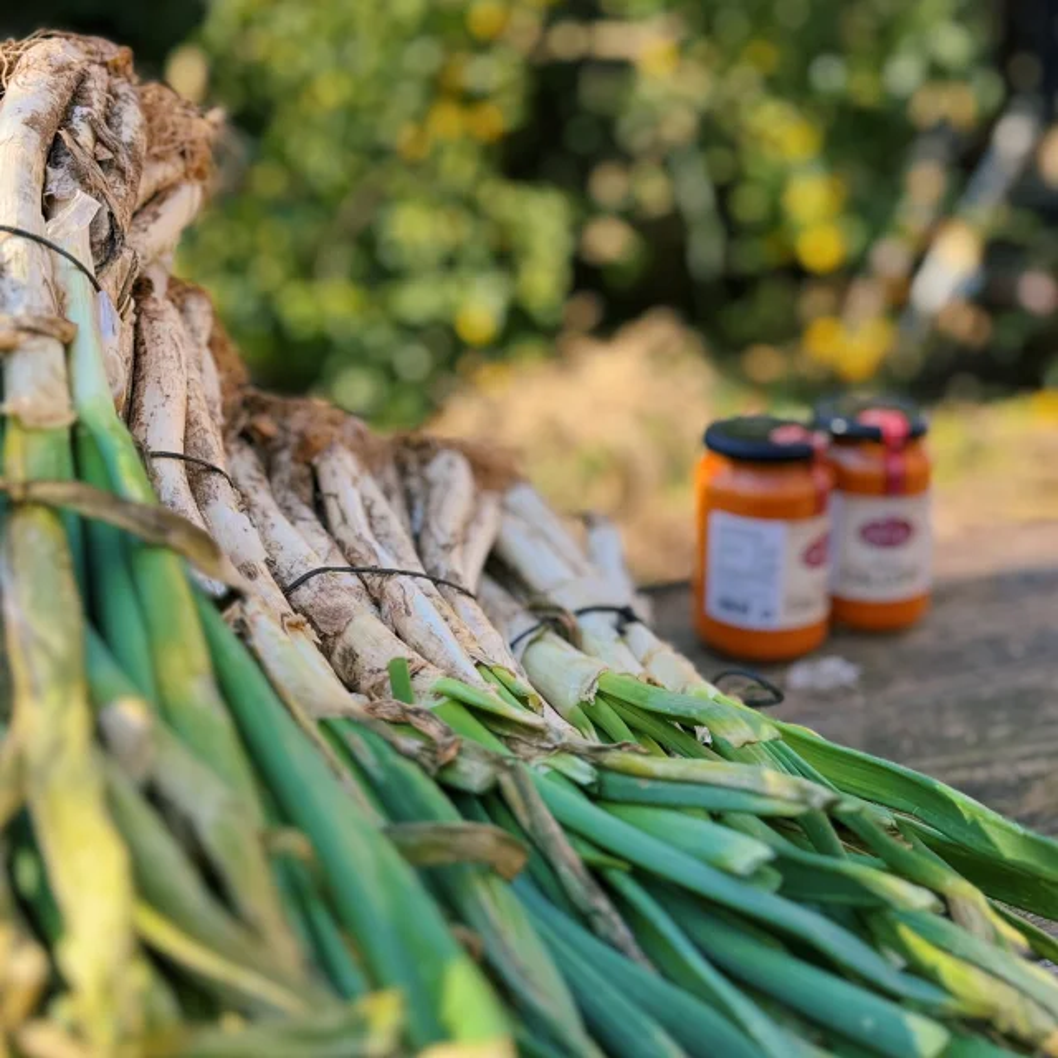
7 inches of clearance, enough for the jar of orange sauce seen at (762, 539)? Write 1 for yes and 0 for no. 1
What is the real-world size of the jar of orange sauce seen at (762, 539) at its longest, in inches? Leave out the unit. 5.3
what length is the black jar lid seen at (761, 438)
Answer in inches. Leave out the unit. 2.3
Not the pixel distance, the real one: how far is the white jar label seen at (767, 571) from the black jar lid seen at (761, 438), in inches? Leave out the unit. 2.9
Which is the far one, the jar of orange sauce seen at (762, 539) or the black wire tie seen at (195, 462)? jar of orange sauce
